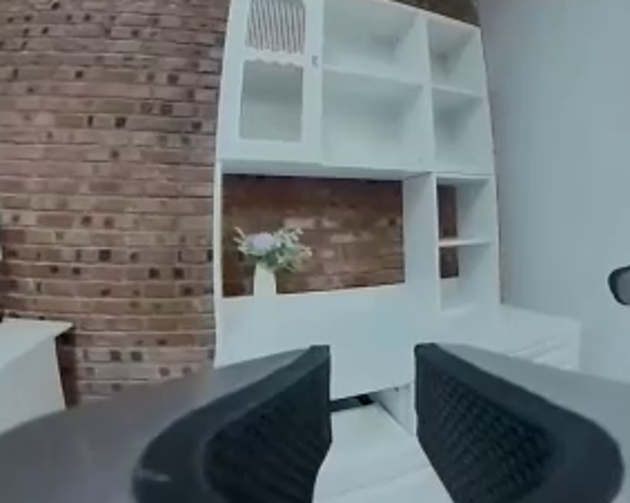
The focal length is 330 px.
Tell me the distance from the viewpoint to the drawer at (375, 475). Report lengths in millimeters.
660 millimeters

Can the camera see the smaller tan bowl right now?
no

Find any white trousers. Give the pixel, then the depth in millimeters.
white trousers not found

